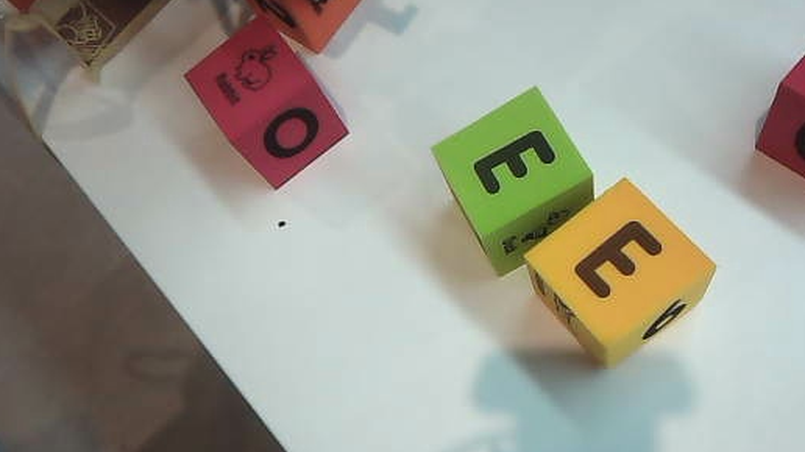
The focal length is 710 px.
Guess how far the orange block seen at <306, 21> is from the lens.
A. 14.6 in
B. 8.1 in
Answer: A.
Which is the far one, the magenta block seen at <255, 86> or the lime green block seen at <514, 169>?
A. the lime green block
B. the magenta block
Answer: B.
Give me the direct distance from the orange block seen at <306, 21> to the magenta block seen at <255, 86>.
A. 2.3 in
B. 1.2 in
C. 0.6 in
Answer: A.
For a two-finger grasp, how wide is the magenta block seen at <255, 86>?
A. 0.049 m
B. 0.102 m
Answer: A.
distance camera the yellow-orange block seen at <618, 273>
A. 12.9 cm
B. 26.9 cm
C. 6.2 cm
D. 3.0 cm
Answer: B.
